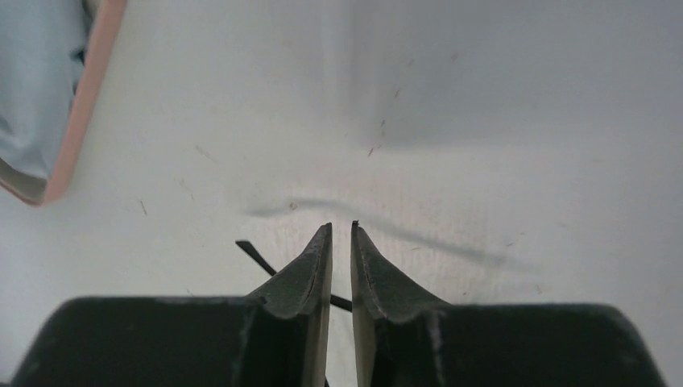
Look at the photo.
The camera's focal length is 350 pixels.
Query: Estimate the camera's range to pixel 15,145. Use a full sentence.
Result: Along the camera's viewing axis, pixel 15,145 is 8 in out.
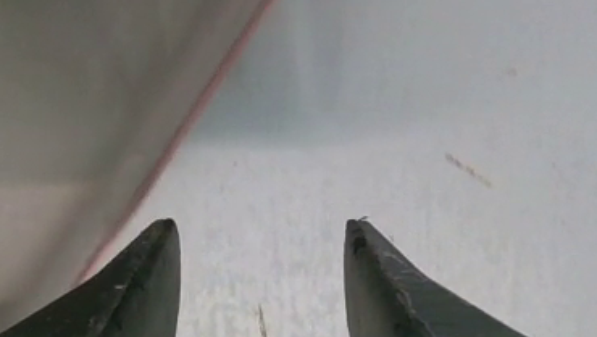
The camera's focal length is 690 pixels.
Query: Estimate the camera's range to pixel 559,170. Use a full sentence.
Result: Along the camera's viewing axis, pixel 559,170 is 7 in out.
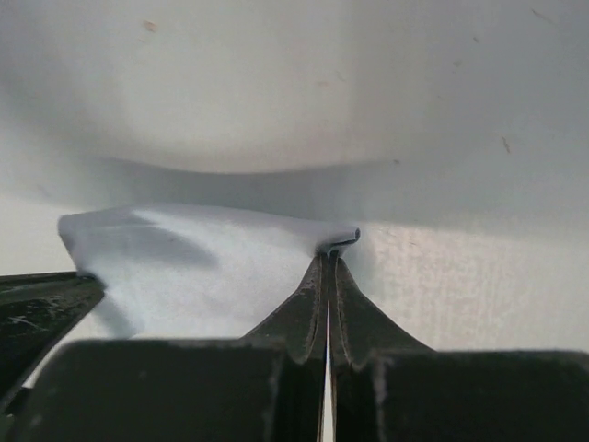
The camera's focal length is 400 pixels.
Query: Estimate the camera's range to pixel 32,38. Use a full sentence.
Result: Along the camera's viewing axis, pixel 32,38 is 7 in out.
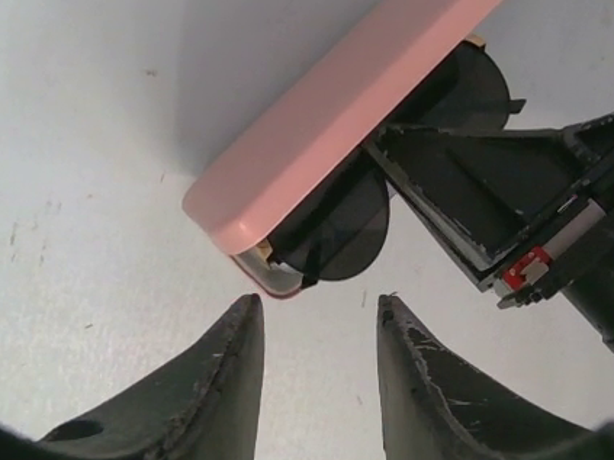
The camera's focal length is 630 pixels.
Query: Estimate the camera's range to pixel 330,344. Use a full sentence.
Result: Along the camera's viewing axis, pixel 330,344 is 14 in out.
